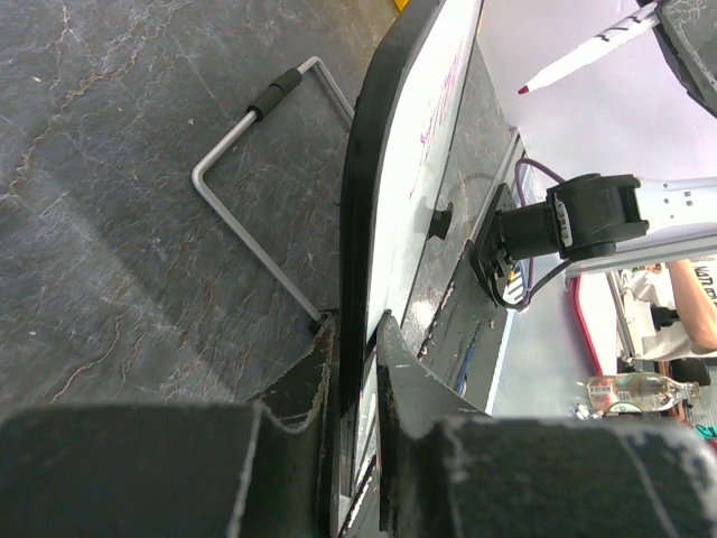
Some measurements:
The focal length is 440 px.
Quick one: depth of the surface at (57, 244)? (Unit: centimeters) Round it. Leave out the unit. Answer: 15
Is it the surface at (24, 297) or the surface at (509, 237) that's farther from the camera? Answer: surface at (509, 237)
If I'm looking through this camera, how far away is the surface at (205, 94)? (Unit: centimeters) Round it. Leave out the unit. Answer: 22
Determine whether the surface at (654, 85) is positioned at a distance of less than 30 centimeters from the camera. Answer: No
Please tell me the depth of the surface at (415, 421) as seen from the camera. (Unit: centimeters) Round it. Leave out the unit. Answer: 7
